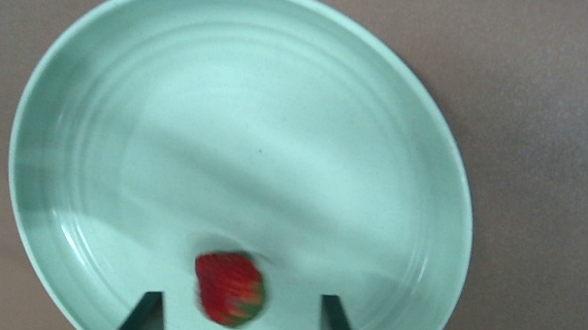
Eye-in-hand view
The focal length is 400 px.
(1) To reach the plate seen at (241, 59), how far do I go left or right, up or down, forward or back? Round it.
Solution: right 0 cm, up 11 cm, forward 1 cm
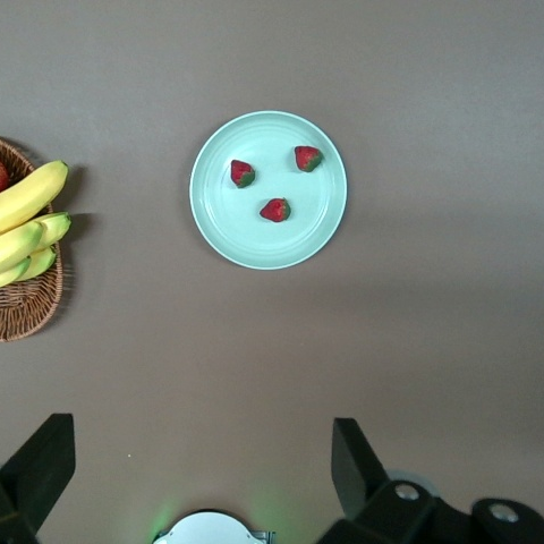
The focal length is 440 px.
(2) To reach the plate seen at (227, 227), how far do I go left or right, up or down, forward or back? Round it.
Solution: right 0 cm, up 9 cm, forward 43 cm
